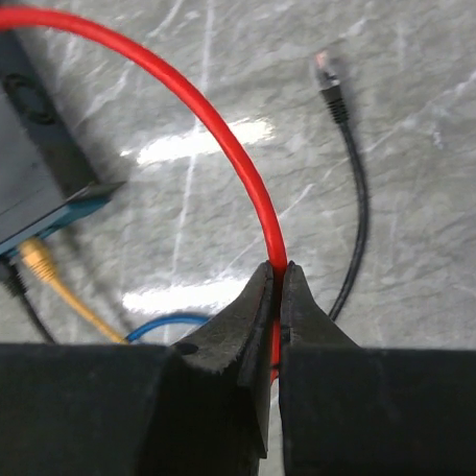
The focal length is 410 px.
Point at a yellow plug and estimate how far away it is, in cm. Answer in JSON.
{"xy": [34, 254], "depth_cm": 28.0}
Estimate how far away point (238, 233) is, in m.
0.28
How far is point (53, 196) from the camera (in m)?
0.26
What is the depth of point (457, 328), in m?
0.27
